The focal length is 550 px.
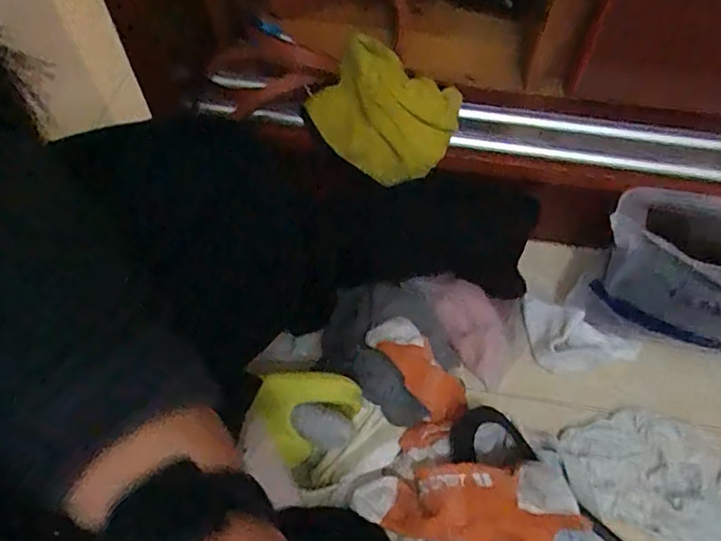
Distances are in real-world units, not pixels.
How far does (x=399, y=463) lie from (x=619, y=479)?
18.3 cm

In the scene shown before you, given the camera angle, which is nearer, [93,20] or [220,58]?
[93,20]

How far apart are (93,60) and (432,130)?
0.31 metres

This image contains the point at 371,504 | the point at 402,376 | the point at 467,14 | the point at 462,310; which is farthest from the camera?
the point at 467,14

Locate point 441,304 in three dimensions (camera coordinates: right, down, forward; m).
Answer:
(0.078, 0.032, 0.532)

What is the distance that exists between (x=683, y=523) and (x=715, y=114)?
37.5 cm

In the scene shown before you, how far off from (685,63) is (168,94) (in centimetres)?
48.0

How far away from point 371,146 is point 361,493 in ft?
1.01

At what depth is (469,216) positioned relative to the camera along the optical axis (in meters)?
0.56

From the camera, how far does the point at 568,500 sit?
389 millimetres

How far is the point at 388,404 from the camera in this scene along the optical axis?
1.559 ft

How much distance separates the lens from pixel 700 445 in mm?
484

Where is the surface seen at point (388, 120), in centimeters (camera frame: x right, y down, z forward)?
(2.6, -13.9, 51.5)

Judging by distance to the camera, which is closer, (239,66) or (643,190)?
(643,190)

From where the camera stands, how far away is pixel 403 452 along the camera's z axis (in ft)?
1.51

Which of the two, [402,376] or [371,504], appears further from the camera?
[402,376]

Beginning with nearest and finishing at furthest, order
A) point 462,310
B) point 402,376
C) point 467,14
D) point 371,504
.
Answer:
point 371,504, point 402,376, point 462,310, point 467,14

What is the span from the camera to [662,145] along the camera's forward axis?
535 mm

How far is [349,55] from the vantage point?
545mm

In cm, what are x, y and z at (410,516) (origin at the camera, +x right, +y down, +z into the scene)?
(3.7, 18.3, 41.3)

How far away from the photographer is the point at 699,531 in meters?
0.44

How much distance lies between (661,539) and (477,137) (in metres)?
0.38

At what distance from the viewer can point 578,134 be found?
54.6cm
